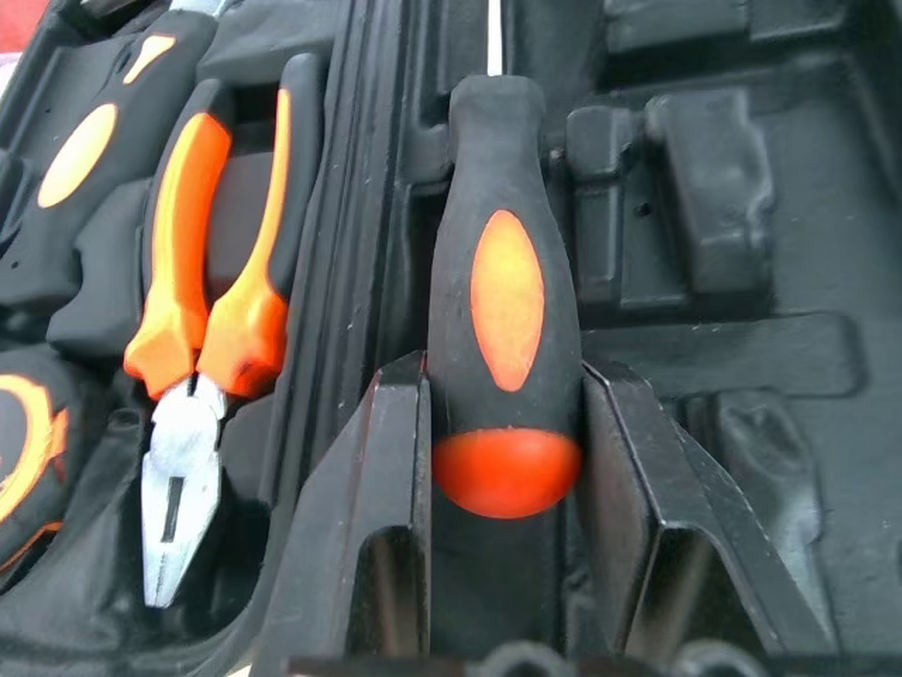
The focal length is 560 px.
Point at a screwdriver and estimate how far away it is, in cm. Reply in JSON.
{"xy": [502, 323], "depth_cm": 8.4}
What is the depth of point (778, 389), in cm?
11.6
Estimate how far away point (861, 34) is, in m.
0.133
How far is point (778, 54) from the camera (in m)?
0.141
